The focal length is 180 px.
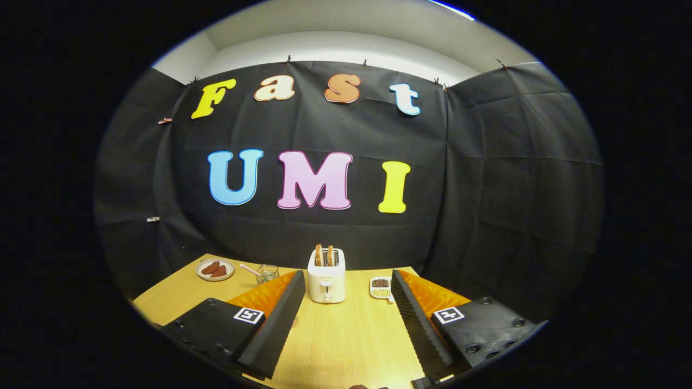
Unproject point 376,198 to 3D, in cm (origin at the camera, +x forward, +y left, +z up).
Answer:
(84.9, -12.2, 1.7)

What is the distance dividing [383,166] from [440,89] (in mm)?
848

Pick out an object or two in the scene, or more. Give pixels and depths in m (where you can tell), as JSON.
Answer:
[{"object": "clear glass cup", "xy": [267, 273]}, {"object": "small white divided dish", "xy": [380, 287], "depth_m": 0.595}, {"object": "small round plate", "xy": [214, 269], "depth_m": 0.558}, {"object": "white toaster", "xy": [326, 281], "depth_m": 0.481}, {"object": "wooden table", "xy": [346, 340]}]

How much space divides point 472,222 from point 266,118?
1.231 meters

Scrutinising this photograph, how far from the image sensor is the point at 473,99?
2.317 ft

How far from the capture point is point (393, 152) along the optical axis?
2.785ft

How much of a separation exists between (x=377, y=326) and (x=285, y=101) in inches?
45.13

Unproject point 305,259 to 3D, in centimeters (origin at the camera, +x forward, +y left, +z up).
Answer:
(81.6, 22.2, -32.6)

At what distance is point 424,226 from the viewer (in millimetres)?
917

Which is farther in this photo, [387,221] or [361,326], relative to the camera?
[387,221]

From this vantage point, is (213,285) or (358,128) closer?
(213,285)

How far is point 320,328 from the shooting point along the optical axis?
0.371 metres

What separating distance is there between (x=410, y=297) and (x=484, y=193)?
921mm

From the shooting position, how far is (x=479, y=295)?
62.6 cm

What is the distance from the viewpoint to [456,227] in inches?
33.91

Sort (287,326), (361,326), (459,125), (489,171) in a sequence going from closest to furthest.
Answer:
1. (287,326)
2. (361,326)
3. (489,171)
4. (459,125)

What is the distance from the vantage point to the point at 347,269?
2.800ft

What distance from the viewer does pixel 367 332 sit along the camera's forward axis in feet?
1.205
